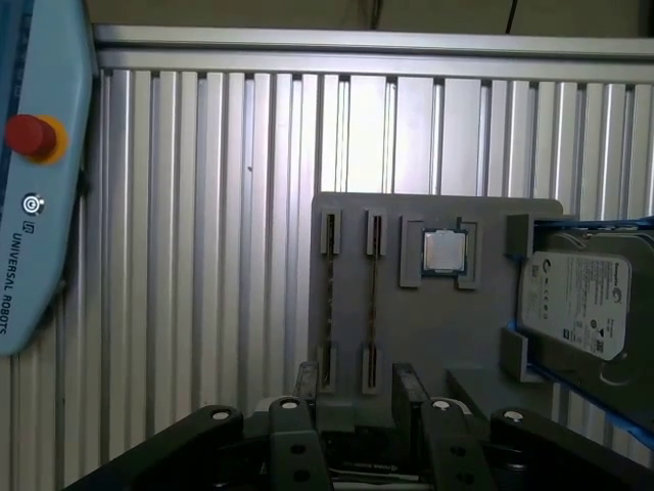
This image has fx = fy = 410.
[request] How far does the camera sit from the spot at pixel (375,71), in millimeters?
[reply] About 334 mm.
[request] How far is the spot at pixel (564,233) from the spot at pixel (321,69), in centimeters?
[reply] My estimate is 22.5 cm.
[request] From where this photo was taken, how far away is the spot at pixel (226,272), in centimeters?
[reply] About 34.3 cm from the camera.
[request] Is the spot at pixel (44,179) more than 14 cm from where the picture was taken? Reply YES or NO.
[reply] YES.
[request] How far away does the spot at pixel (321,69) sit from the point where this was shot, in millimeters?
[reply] Approximately 335 mm.
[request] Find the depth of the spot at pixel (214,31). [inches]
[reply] Roughly 13.1 in.
